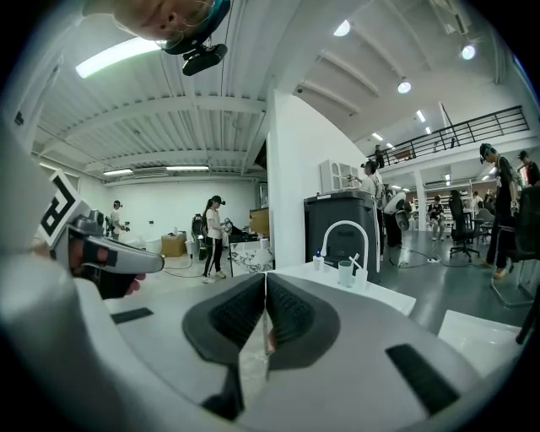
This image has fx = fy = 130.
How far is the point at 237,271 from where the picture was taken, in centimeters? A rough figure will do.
131 cm
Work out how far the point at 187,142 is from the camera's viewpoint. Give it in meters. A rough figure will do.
2.58 m
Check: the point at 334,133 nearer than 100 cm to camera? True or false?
False
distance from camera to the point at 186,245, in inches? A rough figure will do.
149 in
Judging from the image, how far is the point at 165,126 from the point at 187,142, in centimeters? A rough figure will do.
76 cm
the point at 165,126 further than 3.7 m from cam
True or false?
False
